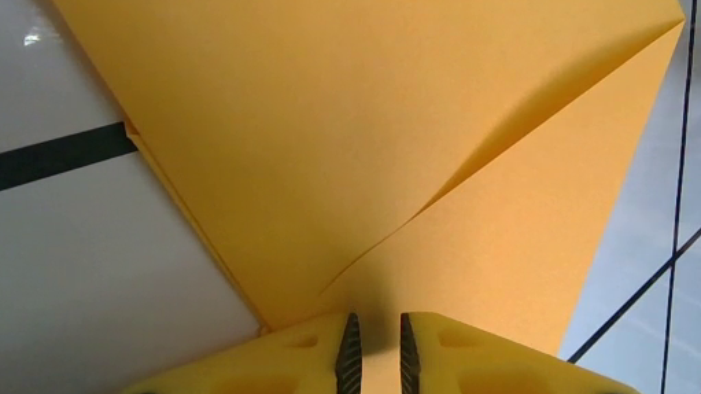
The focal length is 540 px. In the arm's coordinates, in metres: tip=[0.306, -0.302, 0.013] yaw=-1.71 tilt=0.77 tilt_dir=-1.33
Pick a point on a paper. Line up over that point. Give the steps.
Paper: at (346, 11)
Spot straight below the gripper: (363, 326)
Error right in the image: about -0.003 m
Error up in the image: about 0.054 m
Image right, in the arm's axes = (cos(yaw), sin(yaw)) = (cos(-1.71), sin(-1.71)) = (-0.139, -0.990)
Image up, in the arm's axes = (-sin(yaw), cos(yaw)) = (0.990, -0.139)
Move = error right * image right + error up * image up = -0.003 * (-0.139, -0.990) + 0.054 * (0.990, -0.139) = (0.054, -0.005) m
Goal = tip + move = (0.306, -0.302) + (0.054, -0.005) = (0.360, -0.307) m
Length of the move = sqrt(0.054^2 + (-0.005)^2) = 0.054 m
Lined up before moving (within 0.02 m)? 0.054 >= 0.02, so no
